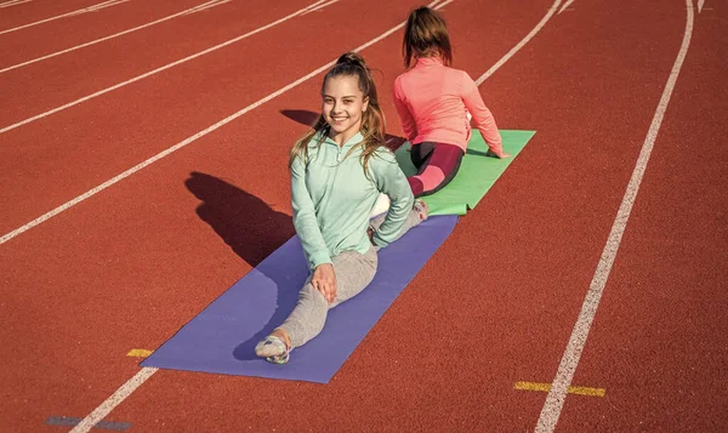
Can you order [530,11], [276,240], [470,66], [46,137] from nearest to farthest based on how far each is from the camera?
[276,240] < [46,137] < [470,66] < [530,11]

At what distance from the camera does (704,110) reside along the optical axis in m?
9.24

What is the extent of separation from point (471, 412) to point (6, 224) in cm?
455

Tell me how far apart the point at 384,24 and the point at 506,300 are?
952cm

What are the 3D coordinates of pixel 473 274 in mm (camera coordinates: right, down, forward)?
(715, 379, 5980)

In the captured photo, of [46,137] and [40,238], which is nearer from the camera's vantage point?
[40,238]

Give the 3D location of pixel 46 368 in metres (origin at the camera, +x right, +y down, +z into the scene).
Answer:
(-1.77, 0.85, 5.13)

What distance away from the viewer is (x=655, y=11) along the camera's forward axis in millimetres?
14375

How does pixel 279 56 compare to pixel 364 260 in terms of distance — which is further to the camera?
pixel 279 56

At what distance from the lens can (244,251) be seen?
660cm

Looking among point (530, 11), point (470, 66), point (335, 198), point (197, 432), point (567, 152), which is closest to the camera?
point (197, 432)

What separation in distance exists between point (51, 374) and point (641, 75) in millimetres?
7899

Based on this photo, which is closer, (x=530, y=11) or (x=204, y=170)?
(x=204, y=170)

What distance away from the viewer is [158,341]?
536 cm

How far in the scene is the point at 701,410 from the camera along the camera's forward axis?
4406 mm

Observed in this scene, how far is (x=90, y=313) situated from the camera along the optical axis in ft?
18.9

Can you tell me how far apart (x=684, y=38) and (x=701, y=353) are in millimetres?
8579

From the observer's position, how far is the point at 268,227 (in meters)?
7.02

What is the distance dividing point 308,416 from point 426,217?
8.04ft

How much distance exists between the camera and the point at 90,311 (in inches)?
228

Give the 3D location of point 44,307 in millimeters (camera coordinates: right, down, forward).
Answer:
(-2040, 581, 5863)

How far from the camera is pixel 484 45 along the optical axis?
1270 centimetres

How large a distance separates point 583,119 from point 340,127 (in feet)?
14.7
